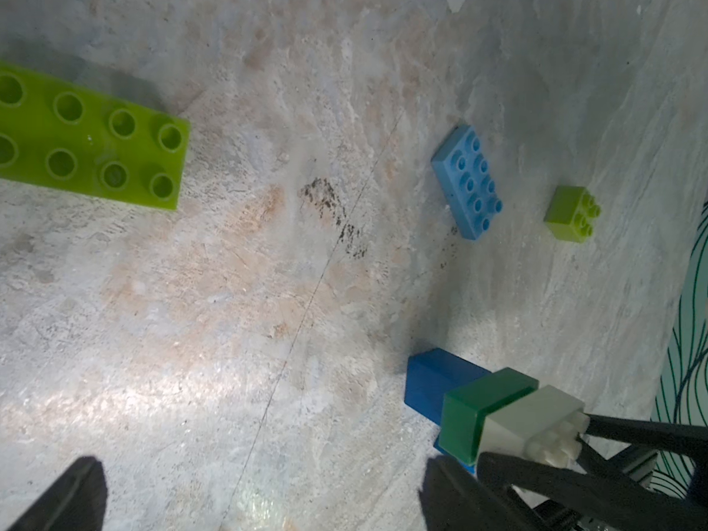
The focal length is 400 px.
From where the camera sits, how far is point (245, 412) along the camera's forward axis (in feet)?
0.655

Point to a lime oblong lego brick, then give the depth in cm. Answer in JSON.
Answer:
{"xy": [78, 136], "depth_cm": 11.0}

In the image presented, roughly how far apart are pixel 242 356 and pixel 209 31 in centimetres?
13.9

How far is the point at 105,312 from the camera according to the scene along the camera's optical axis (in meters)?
0.143

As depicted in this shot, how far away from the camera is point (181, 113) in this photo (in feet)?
0.484

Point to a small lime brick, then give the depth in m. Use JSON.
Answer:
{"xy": [571, 206], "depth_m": 0.354}

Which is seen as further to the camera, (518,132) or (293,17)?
(518,132)

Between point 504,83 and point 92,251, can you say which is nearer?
point 92,251

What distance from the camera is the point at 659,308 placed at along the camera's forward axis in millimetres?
600

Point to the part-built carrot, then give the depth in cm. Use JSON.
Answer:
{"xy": [495, 417], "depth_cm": 22.9}

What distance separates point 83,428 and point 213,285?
0.250 feet

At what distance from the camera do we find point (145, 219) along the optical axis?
5.76 inches

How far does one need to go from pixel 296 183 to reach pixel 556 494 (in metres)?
0.171

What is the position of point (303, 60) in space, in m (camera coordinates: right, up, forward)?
(-0.024, 0.090, 0.181)

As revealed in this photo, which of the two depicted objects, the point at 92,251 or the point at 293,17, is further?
the point at 293,17

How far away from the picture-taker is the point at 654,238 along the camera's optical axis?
537 mm

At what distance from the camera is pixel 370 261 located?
23.8 cm

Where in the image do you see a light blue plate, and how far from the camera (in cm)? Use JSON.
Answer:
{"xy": [466, 181], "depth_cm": 26.0}

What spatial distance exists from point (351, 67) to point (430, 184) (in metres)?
0.088

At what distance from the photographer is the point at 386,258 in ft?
0.810

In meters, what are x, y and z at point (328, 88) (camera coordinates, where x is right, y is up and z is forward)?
(-0.014, 0.081, 0.194)
